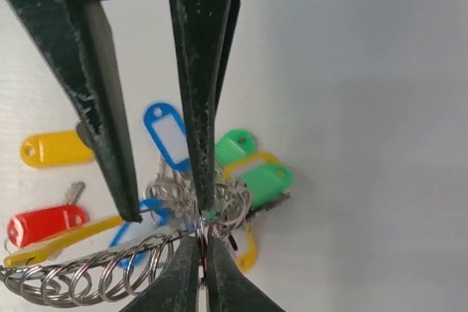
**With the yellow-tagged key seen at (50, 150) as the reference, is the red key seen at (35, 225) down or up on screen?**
Down.

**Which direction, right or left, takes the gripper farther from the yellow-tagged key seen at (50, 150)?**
Right.

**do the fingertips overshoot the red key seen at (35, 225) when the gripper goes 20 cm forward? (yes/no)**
Yes.

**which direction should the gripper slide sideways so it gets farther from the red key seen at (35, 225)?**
Right.

